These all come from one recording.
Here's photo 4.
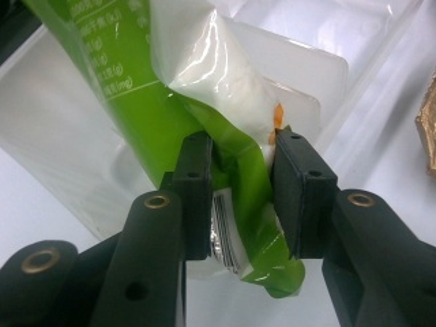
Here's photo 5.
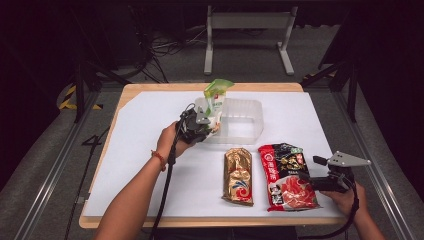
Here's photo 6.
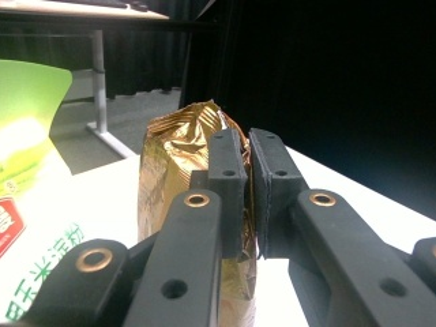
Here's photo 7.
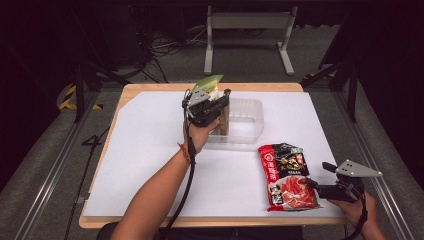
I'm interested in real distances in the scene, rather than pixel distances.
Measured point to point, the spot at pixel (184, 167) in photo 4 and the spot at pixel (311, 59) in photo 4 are 16.8 centimetres apart.
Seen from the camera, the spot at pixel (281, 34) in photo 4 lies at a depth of 23.1 centimetres.
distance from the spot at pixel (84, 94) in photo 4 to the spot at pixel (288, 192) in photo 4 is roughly 13.9 centimetres
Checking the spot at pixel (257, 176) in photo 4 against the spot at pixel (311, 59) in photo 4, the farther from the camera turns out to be the spot at pixel (311, 59) in photo 4.
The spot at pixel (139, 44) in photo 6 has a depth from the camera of 219.0 centimetres.
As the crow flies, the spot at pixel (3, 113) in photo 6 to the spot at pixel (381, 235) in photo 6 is 39.1 centimetres.
